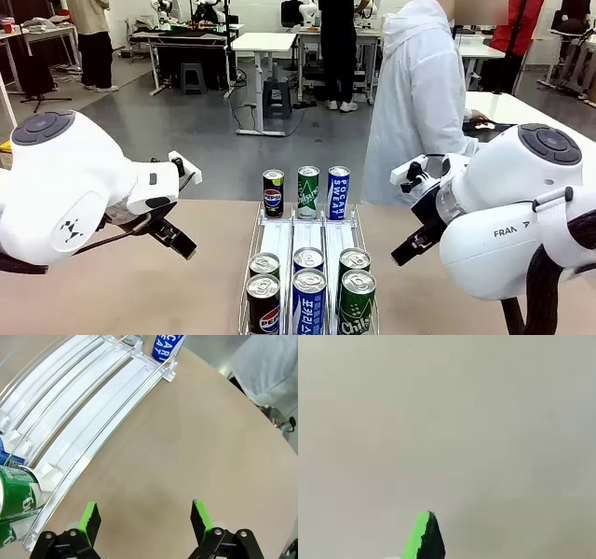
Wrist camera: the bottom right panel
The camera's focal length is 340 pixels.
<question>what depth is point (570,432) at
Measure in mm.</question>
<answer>233 millimetres.</answer>
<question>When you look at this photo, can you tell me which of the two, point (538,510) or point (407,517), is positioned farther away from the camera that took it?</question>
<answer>Point (407,517).</answer>
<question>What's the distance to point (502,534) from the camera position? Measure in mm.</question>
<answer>251 millimetres.</answer>
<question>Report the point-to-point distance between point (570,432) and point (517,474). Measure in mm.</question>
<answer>50 millimetres.</answer>
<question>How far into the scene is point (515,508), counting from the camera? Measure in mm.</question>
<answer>247 millimetres.</answer>
